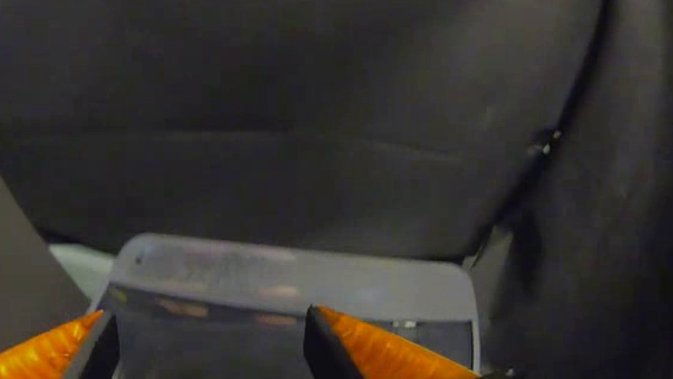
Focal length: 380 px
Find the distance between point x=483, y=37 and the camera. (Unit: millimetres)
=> Approx. 666 mm
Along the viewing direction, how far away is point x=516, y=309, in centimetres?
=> Approx. 98.1 cm
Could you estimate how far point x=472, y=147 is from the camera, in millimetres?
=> Approx. 892 mm
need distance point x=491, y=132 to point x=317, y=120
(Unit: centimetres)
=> Approx. 43.3 cm
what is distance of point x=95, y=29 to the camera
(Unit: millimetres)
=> Approx. 524 mm
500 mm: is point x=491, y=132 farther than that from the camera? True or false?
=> True
